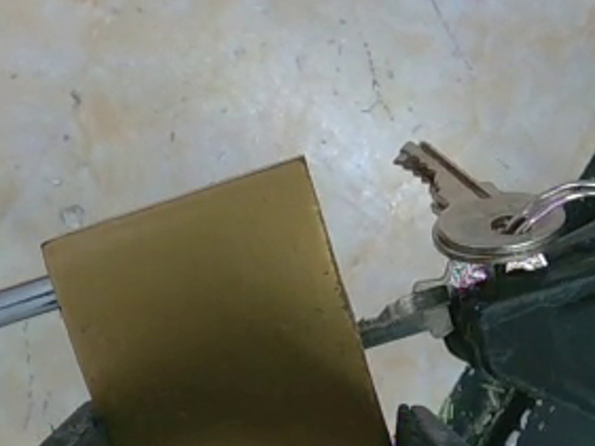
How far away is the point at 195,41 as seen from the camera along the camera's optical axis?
0.320m

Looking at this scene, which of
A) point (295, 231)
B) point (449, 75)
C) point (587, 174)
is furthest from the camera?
point (587, 174)

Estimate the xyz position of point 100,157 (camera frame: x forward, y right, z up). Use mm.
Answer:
(307, -73, 24)

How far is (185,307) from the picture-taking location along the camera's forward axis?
12.9 cm

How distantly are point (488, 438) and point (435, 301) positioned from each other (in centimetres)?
23.4

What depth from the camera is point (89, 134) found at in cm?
30.6

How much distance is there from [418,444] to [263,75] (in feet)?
0.734

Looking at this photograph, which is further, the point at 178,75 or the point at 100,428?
the point at 178,75

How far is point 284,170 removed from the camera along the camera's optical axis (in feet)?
0.420

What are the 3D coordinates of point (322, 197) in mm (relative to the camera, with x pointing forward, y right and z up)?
(329, 10, 9)

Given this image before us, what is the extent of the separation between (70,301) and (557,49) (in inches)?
11.33

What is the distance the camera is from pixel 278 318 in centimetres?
12.9

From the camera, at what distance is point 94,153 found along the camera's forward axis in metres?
0.306

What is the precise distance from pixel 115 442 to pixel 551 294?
7.4cm

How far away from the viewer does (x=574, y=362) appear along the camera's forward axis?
0.133 meters

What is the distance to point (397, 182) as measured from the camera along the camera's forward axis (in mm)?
338

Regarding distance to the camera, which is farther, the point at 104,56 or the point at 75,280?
the point at 104,56

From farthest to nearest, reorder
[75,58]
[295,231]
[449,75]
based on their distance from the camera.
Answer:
[449,75], [75,58], [295,231]

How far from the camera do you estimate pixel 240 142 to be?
0.322m

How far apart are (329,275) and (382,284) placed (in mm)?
208

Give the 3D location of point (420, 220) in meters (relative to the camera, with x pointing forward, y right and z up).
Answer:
(0.340, 0.049, 0.000)
